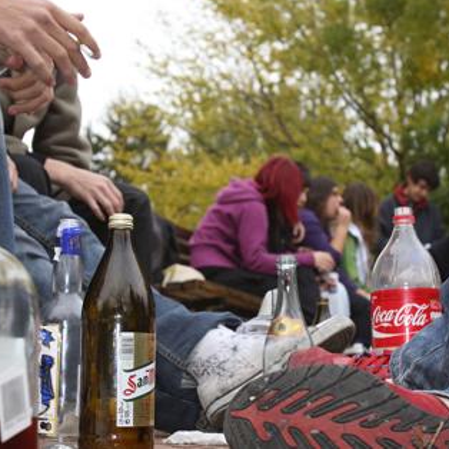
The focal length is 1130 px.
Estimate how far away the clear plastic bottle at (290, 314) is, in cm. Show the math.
Edges: (293, 254), (275, 370)
Real span ≈ 32.2 cm
Span in the image = √((293 - 275)² + (370 - 254)²) = 117 px
Distance from the camera = focal length × real span / span in the image = 1130 × 32.2 / 117 = 311.0 cm
